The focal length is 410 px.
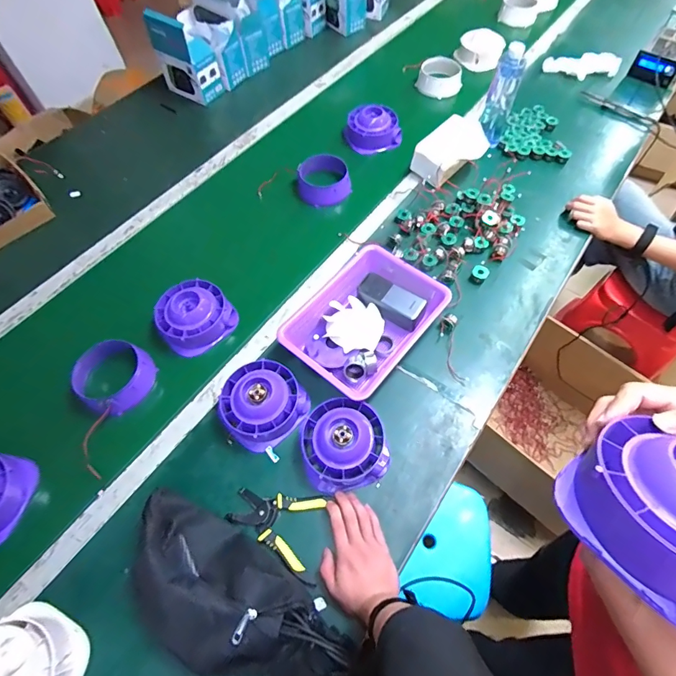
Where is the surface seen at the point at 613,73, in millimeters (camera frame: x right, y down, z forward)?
(788, -754, 1103)

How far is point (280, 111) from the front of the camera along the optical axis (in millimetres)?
1075

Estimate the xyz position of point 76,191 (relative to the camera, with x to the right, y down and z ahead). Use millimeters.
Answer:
(-600, -338, 941)

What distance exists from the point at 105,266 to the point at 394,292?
61.8 centimetres

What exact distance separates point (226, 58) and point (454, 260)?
0.82m

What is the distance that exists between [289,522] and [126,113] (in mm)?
1060

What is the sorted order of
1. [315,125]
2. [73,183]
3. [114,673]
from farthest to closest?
1. [315,125]
2. [73,183]
3. [114,673]

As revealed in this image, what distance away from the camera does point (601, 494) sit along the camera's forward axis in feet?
1.04

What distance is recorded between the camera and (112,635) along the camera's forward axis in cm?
56.7

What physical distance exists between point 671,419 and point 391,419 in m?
0.43

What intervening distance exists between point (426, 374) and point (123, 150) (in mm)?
922

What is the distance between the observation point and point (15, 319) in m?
0.80

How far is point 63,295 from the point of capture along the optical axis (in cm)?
84.0

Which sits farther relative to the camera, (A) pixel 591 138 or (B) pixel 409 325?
(A) pixel 591 138

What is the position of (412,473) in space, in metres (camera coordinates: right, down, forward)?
(0.120, 0.216, 0.654)

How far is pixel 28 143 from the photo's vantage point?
4.696ft

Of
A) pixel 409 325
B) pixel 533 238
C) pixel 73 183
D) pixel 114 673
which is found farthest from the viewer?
pixel 73 183

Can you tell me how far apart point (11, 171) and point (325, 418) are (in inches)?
35.31

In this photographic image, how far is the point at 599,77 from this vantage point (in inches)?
43.64

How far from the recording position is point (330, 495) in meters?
0.62

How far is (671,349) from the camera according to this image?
1075 millimetres

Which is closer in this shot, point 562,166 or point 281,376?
point 281,376

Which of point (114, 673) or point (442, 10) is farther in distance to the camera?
point (442, 10)
